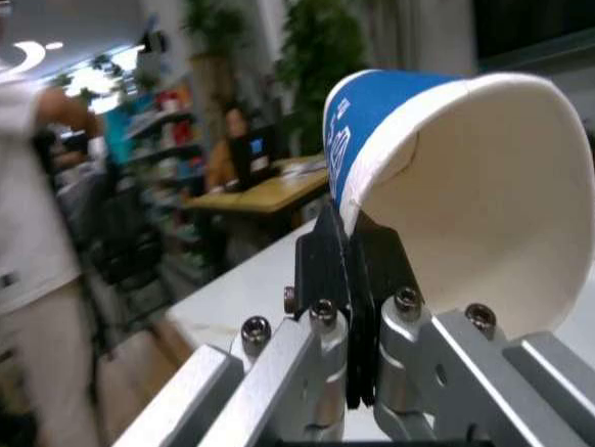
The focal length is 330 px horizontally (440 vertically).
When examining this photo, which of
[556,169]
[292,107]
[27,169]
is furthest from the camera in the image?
[292,107]

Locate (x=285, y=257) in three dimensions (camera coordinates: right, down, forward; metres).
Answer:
(-0.034, 0.069, 0.932)

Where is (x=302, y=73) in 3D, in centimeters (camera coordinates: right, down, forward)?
(3.8, -102.5, 299.5)

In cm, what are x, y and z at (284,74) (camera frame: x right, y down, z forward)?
(-12.6, -107.4, 316.0)

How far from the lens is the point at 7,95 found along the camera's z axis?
98.1 cm

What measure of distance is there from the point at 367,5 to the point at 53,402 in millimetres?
2767

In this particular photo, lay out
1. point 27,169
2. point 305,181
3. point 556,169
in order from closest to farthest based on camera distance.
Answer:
point 556,169 → point 27,169 → point 305,181

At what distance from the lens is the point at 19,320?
114.9 cm

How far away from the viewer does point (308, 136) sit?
10.239 feet

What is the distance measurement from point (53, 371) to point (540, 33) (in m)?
2.719

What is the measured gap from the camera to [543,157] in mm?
136

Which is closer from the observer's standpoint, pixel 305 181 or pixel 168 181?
pixel 305 181

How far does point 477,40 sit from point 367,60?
2.891 ft

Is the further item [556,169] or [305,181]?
[305,181]

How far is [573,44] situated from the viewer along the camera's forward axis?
180.2 centimetres

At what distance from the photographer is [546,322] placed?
0.149m

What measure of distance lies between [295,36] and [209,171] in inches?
46.60

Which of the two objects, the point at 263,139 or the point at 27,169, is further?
the point at 263,139

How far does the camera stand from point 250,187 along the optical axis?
2.110 metres

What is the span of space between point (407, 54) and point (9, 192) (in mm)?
2550

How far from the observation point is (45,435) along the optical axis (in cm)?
121.9

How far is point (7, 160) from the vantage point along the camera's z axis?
1.080m

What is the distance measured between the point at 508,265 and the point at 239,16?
4.006m
